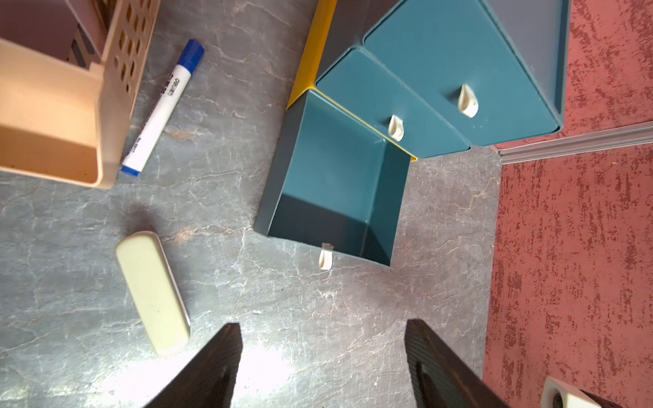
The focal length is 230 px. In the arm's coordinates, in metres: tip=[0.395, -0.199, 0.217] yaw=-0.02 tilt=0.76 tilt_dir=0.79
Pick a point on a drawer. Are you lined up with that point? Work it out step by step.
Drawer: pixel (359, 84)
Going straight down, the gripper lands at: (228, 257)
Gap right in the picture ≈ 0.092 m
Gap up in the picture ≈ 0.163 m
Picture right, in the arm's axes = (cos(yaw), sin(yaw)) = (cos(-0.02), sin(-0.02)) = (1.000, -0.020)
Picture up, in the arm's axes = (-sin(yaw), cos(yaw)) = (0.020, 1.000)
Move = gap right * picture right + gap up * picture up = 0.092 * (1.000, -0.020) + 0.163 * (0.020, 1.000) = (0.095, 0.161) m
New position = tip + move = (0.395, -0.199) + (0.095, 0.161) = (0.490, -0.038) m
Distance to move = sqrt(0.095^2 + 0.161^2) = 0.187 m
Lined up (within 0.02 m)? 0.187 >= 0.02, so no
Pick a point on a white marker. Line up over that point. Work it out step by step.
White marker: pixel (137, 157)
Going straight down, the gripper lands at: (228, 257)
Gap right in the picture ≈ -0.085 m
Gap up in the picture ≈ 0.095 m
Picture right, in the arm's axes = (cos(yaw), sin(yaw)) = (cos(-0.02), sin(-0.02)) = (1.000, -0.020)
Picture up, in the arm's axes = (-sin(yaw), cos(yaw)) = (0.020, 1.000)
Move = gap right * picture right + gap up * picture up = -0.085 * (1.000, -0.020) + 0.095 * (0.020, 1.000) = (-0.083, 0.097) m
New position = tip + move = (0.395, -0.199) + (-0.083, 0.097) = (0.312, -0.102) m
Distance to move = sqrt((-0.083)^2 + 0.097^2) = 0.128 m
Lined up before the move (within 0.02 m)? 0.128 >= 0.02, so no
